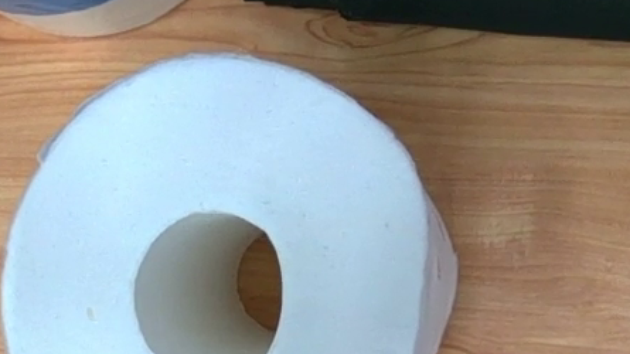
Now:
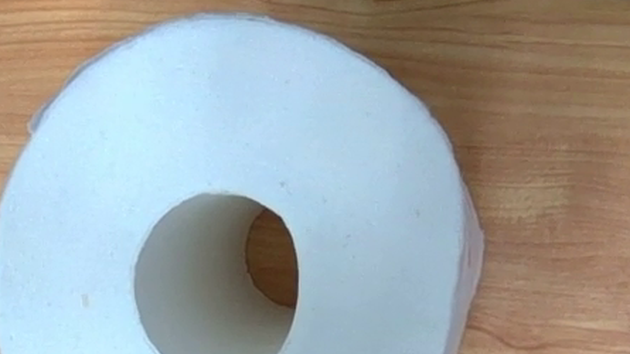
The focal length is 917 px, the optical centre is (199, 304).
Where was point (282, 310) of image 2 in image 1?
[272, 334]
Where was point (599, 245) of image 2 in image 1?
[565, 267]
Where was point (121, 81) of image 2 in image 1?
[120, 115]
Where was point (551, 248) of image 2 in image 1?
[521, 271]
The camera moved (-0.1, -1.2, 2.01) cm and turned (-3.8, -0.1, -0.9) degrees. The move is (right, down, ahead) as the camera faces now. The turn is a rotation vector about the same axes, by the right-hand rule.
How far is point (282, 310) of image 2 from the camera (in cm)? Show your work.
Match in image 1: (272, 334)
Lens distortion: small
Corrected for the turn = (272, 334) rotated by (3.8, 0.1, 0.9) degrees = (274, 274)
Shift in y = 274 - 310 = -36 px
Pixels from centre = 274 - 304 = -30 px
Depth = (focal length * move down - pixels from centre * move ahead) / shift = (917 * (-1.2) - (-30) * 2.01) / (-36) = (-1100.4 - (-60.3)) / (-36) = -1040.1 / (-36) = 28.9 cm
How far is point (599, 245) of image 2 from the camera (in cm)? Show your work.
Match in image 1: (565, 267)
Lens distortion: small
Corrected for the turn = (565, 267) rotated by (3.8, 0.1, 0.9) degrees = (570, 212)
Shift in y = 212 - 245 = -33 px
Pixels from centre = 212 - 304 = -92 px
Depth = (focal length * move down - pixels from centre * move ahead) / shift = (917 * (-1.2) - (-92) * 2.01) / (-33) = (-1100.4 - (-184.92)) / (-33) = -915.48 / (-33) = 27.7 cm
